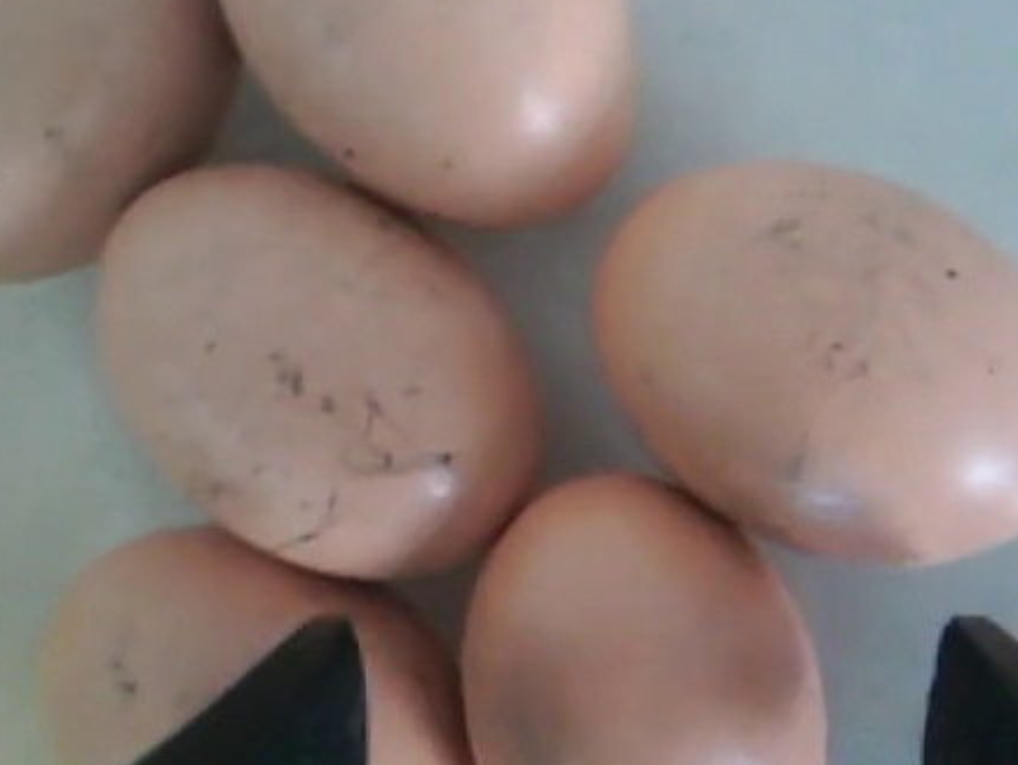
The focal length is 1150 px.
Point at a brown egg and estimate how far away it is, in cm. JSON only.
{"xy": [646, 709], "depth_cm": 12.4}
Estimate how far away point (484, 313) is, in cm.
13.9
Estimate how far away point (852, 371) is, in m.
0.119
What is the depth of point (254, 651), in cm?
13.5
